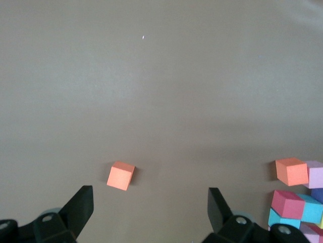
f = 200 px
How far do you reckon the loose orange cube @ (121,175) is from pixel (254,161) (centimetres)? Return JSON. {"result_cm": 43}
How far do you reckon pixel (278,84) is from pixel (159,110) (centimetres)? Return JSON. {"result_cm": 38}
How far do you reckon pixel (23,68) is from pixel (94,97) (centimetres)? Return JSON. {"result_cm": 24}
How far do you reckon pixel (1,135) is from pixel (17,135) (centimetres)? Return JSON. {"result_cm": 5}
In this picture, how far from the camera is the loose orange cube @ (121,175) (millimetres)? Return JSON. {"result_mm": 582}
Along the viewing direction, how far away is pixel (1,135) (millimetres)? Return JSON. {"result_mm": 632}
